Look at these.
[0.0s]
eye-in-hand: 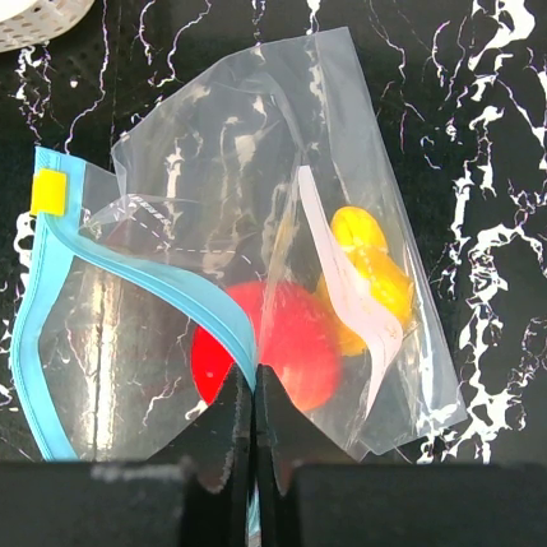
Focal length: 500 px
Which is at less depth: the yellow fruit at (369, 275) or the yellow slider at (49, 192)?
The yellow slider
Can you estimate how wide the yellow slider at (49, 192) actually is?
1 centimeter
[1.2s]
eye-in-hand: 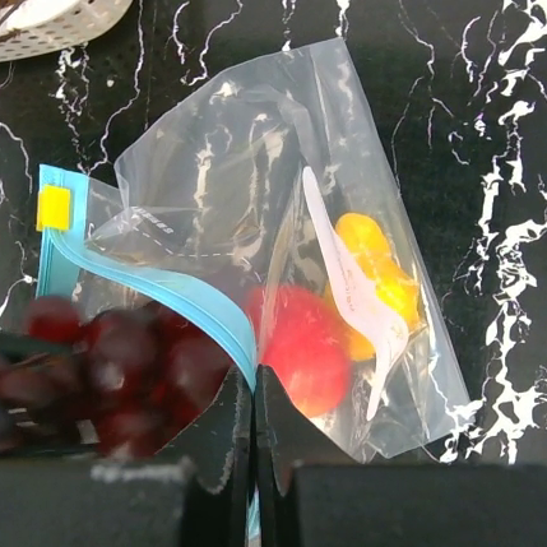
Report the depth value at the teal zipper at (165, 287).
13 centimeters
